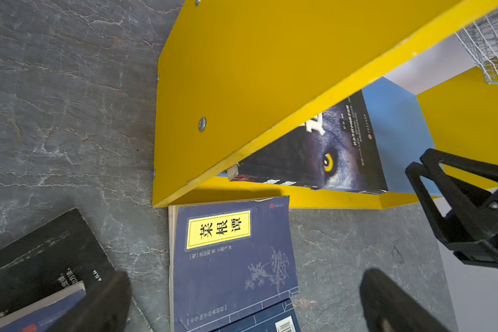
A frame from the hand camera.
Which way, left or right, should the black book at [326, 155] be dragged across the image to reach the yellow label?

left

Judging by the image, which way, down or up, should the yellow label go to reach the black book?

up

